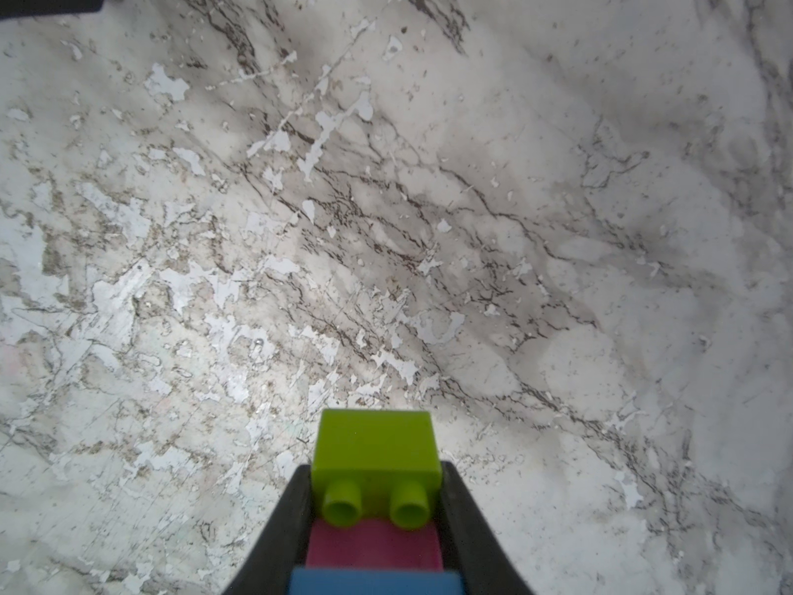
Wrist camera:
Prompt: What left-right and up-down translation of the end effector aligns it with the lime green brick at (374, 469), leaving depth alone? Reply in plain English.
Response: Lining up the fingers on the lime green brick at (374, 469) means moving them 0.002 m to the right and 0.019 m up.

